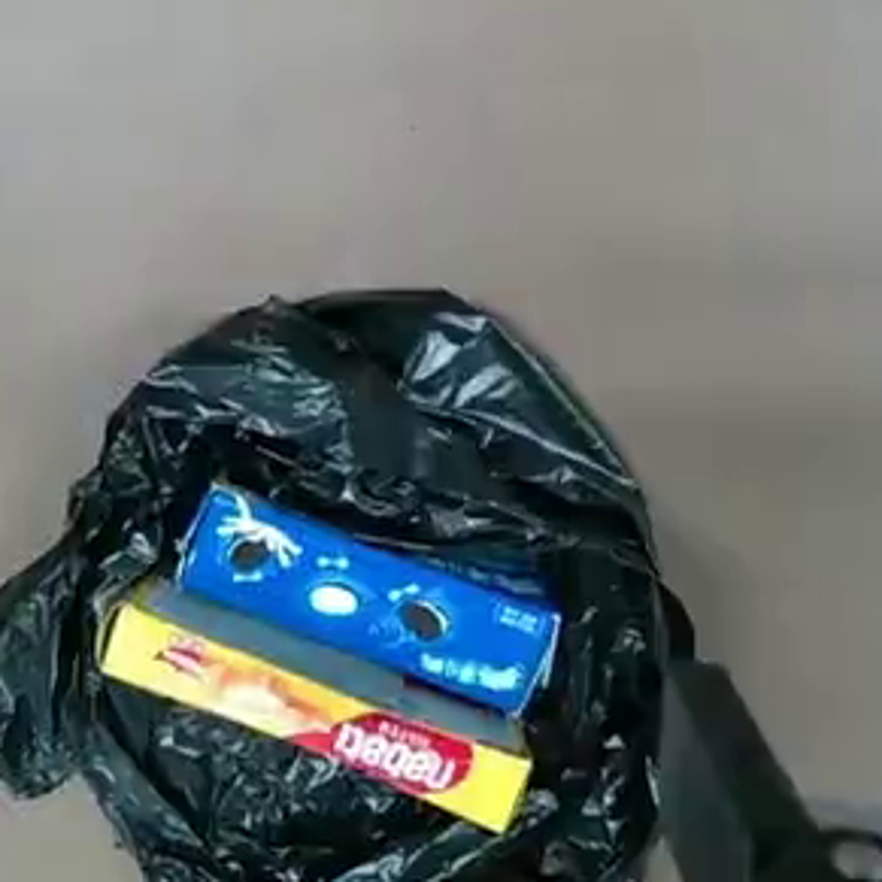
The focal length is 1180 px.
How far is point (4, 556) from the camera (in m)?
0.624
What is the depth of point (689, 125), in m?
0.575
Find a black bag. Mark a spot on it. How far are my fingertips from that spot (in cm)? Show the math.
Where the fingertips would meet: pixel (324, 683), depth ≈ 15.6 cm
Black bag: pixel (392, 413), depth ≈ 49.9 cm
Forward = object depth - fingertip depth = 49.9 - 15.6 = 34.3 cm
Right of the fingertips ≈ 1.1 cm
Down from the fingertips ≈ -0.3 cm
Total distance = √(forward² + right² + down²) = √(34.3² + 1.1² + (-0.3)²) = 34.3 cm
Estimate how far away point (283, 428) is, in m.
0.499
